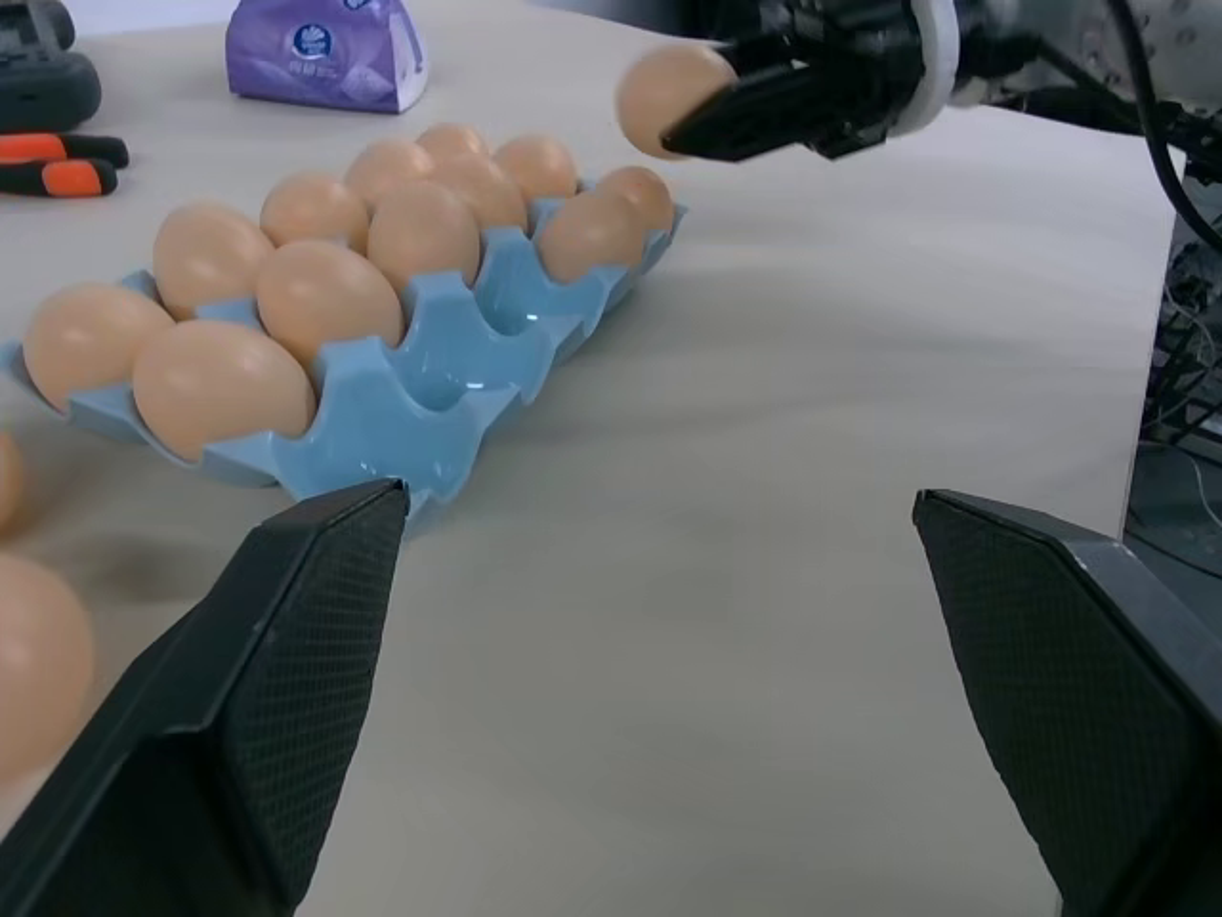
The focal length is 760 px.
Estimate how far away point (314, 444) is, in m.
0.197
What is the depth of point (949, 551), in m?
0.094
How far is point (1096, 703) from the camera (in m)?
0.065
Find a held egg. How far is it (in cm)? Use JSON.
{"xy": [669, 98], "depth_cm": 27.0}
